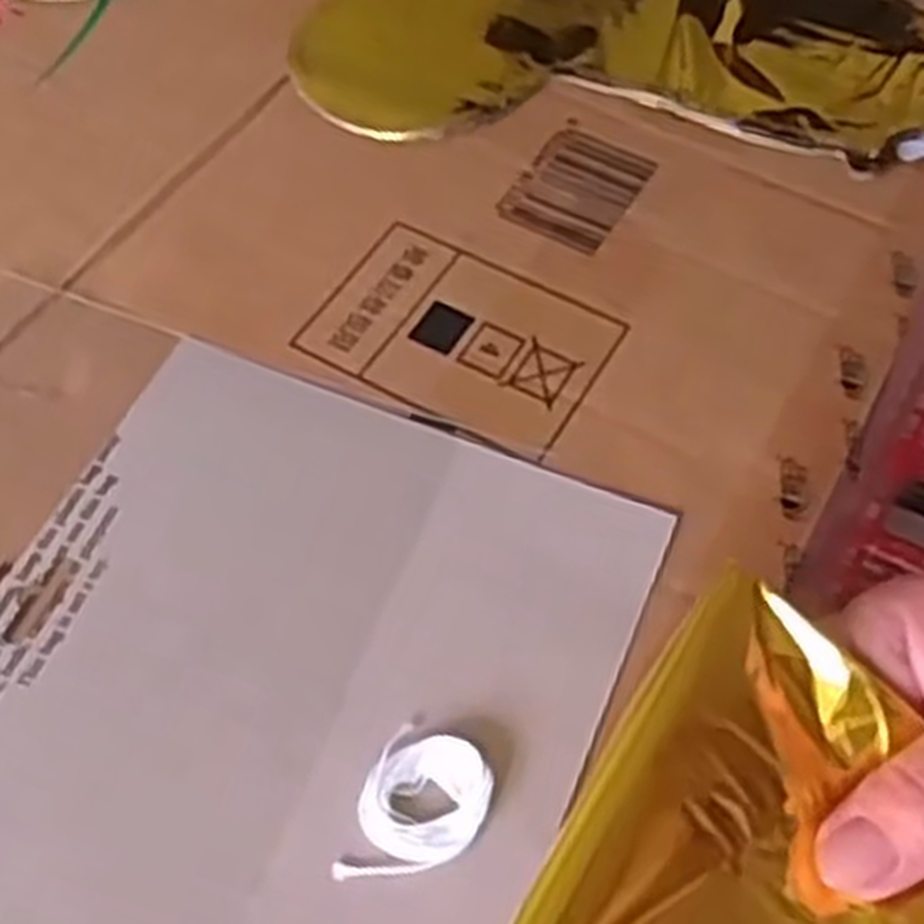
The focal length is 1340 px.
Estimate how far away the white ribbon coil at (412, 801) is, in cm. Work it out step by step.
Edges: (452, 730), (396, 877)
Physical size ≈ 3.9 cm
Apparent size = √((452 - 396)² + (877 - 730)²) = 157 px
Distance = focal length · physical size / apparent size = 1340 · 3.9 / 157 = 33.3 cm
